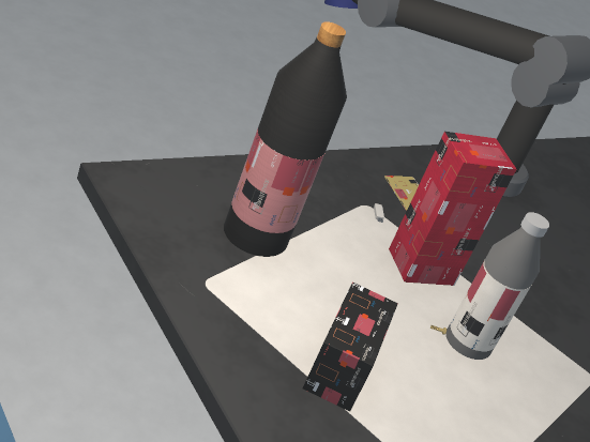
[INFO] point (420, 303)-point (508, 211) closer to camera: Point (420, 303)
[INFO] depth at the box at (451, 209): 4.2ft
[INFO] camera range to point (331, 167): 5.0ft
[INFO] depth of point (266, 176): 4.1ft
[INFO] point (331, 167) ↔ the box at (451, 209) distance: 0.9ft
